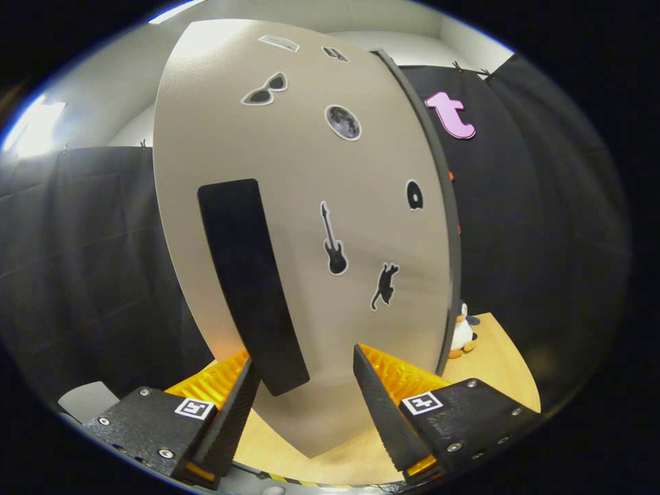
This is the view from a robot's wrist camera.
**Say which is nearer to the lens: the point at (172, 302) or the small penguin toy at (463, 333). Format: JSON**
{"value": "small penguin toy at (463, 333)"}

**depth from camera for the point at (489, 221)
Report lengths in cm. A rough figure will do. Format: JSON**
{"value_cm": 76}

**Is the point at (113, 264) at a shallower depth than the point at (138, 187)? Format: JSON**
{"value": true}

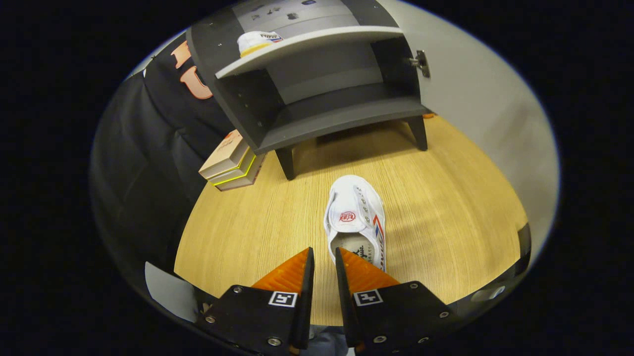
**Say which is nearer to the lens: the shoe cabinet at (317, 84) or the point at (266, 118). Format: JSON**
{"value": "point at (266, 118)"}

**depth from camera for the table at (446, 212)
Report lengths in cm. A rough figure will do. Format: JSON**
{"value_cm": 21}

**Is the point at (258, 205) at a shallower depth than the point at (351, 282)? Format: JSON**
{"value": false}

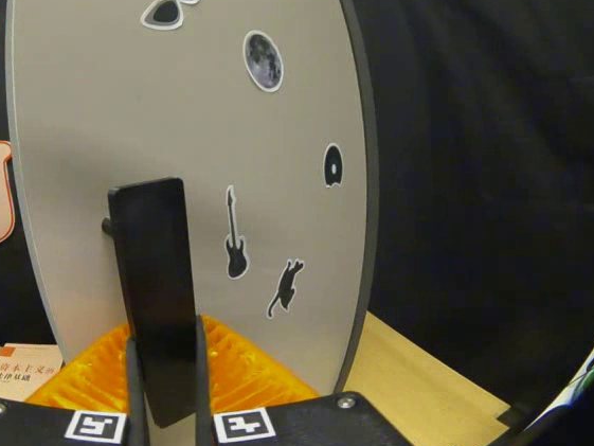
**Say which is nearer to the lens: the point at (377, 378) or the point at (402, 2). Format: JSON**
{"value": "point at (377, 378)"}

**depth from camera for the point at (54, 402)
Report lengths in cm. A rough figure will do. Format: JSON**
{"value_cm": 7}

**Is the point at (443, 165) at a shallower depth than the point at (233, 415)? Format: JSON**
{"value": false}

